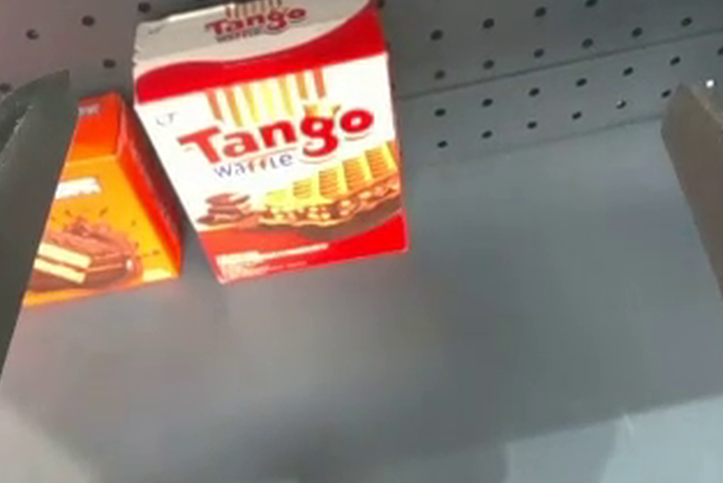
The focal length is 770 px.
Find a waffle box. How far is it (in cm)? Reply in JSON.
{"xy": [259, 72], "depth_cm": 29.0}
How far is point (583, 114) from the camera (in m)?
0.41
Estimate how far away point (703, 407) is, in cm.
31.8
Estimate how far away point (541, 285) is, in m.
0.36
